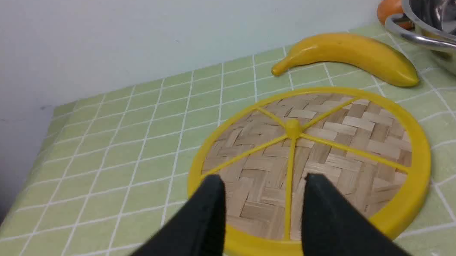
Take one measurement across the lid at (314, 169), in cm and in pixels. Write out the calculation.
Actual span ~ 20.9 cm
Edge pixels: (187, 192), (430, 149)
Apparent span = sqrt((430 - 187)**2 + (192 - 149)**2) = 247 px
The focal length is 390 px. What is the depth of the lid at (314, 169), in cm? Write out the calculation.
Depth = focal length * actual span / apparent span = 390 * 20.9 / 247 = 33.0 cm
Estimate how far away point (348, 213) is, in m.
0.091
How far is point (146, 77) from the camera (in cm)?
56.8
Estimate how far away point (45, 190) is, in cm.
41.4
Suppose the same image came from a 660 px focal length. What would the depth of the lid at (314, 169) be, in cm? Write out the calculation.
Depth = focal length * actual span / apparent span = 660 * 20.9 / 247 = 55.8 cm
